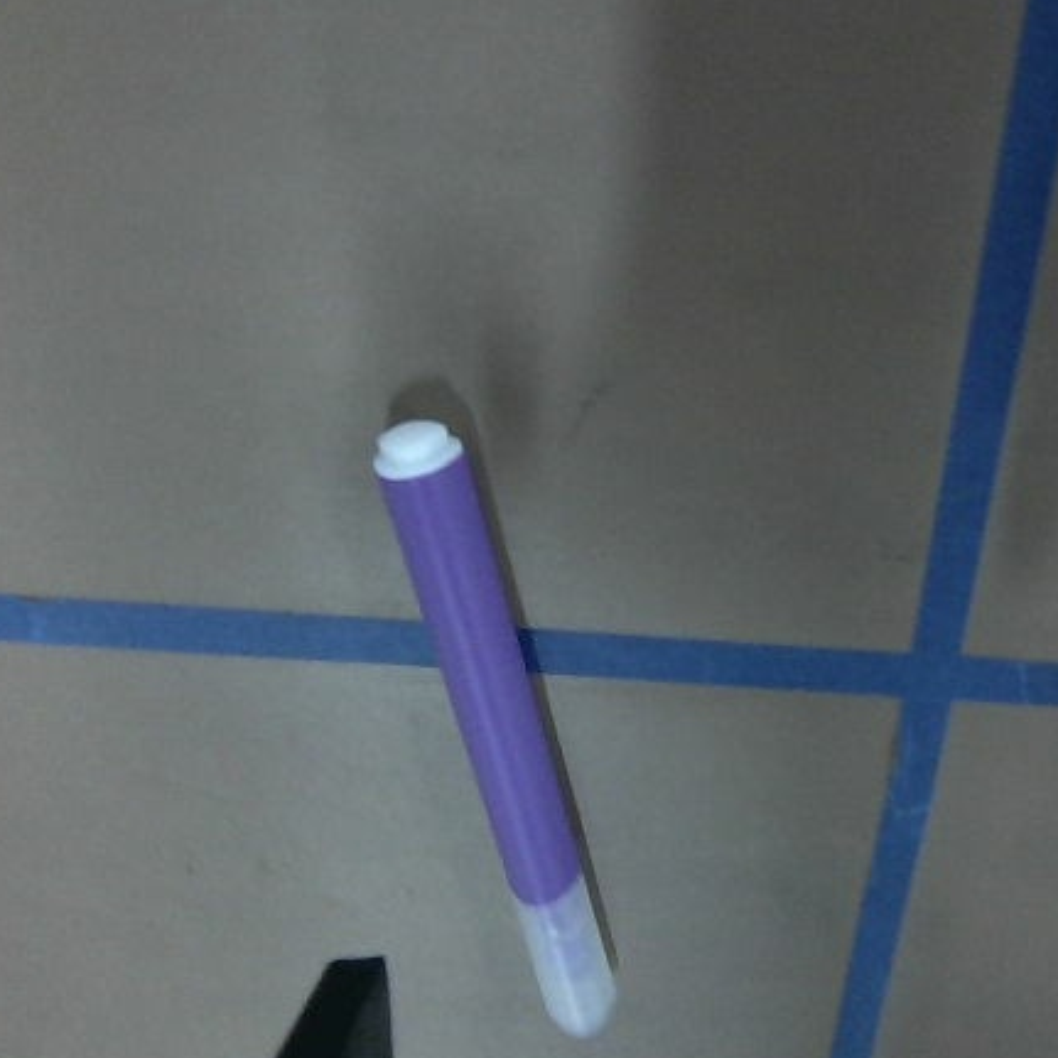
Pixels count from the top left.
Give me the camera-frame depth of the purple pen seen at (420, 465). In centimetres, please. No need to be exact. Around 19 centimetres
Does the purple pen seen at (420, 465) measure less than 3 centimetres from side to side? Yes
